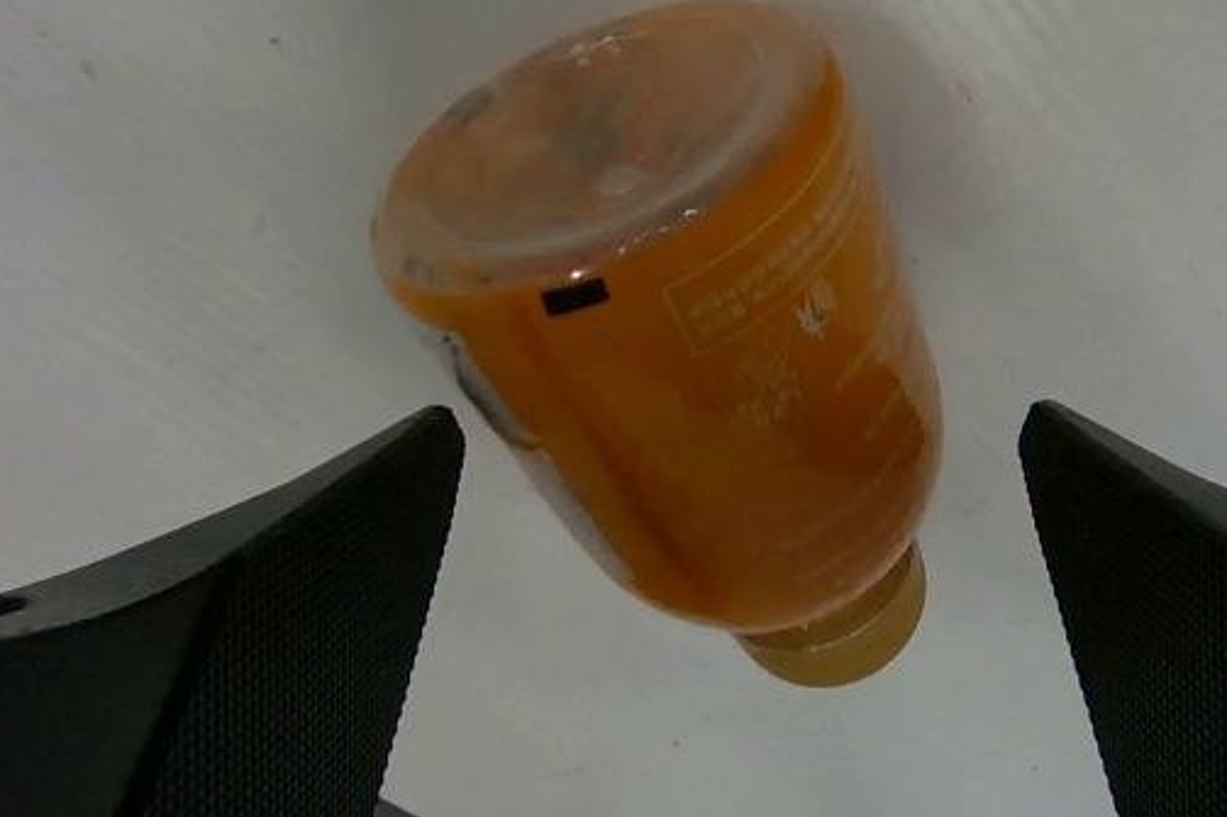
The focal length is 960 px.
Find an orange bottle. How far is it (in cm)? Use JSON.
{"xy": [640, 242], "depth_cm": 10.4}
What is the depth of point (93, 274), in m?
0.163
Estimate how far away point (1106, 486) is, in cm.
11.4
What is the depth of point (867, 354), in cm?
12.3
